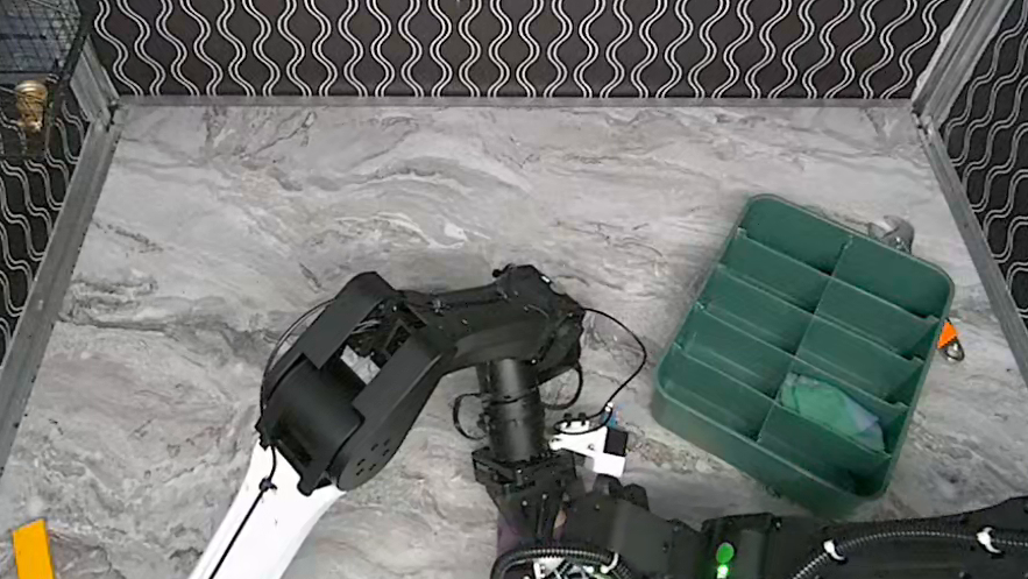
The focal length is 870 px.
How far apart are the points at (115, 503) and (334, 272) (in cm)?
34.2
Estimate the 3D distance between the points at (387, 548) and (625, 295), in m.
0.40
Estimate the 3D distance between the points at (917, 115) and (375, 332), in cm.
95.8
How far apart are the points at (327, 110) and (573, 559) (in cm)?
75.5
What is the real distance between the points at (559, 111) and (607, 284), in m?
0.29
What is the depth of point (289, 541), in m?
0.63
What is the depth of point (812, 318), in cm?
93.9
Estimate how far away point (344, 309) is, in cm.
62.0
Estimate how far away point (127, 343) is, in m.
1.00
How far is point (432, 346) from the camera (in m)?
0.59
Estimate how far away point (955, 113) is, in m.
1.23
